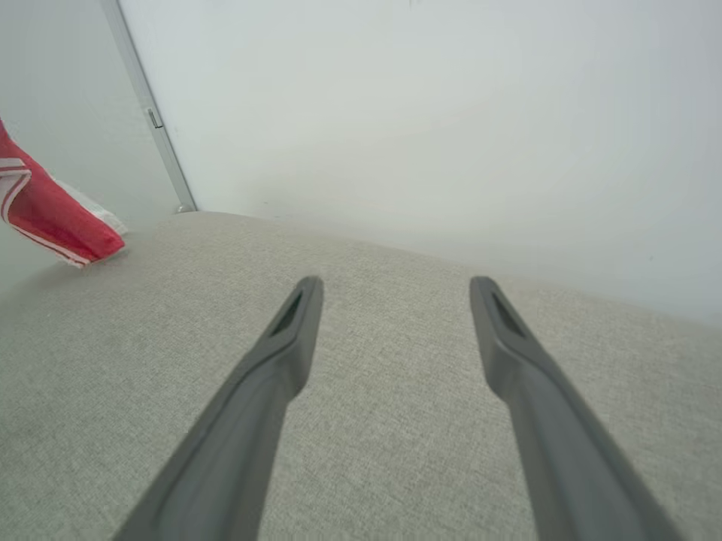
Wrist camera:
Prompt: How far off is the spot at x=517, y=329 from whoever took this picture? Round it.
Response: About 0.08 meters.

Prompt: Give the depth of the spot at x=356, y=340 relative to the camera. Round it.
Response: The depth is 0.29 meters.

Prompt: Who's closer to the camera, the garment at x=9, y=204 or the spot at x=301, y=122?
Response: Pretty sure it's the garment at x=9, y=204.

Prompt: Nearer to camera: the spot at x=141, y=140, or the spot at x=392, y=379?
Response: That's the spot at x=392, y=379.

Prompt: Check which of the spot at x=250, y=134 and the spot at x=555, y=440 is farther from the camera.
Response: That's the spot at x=250, y=134.

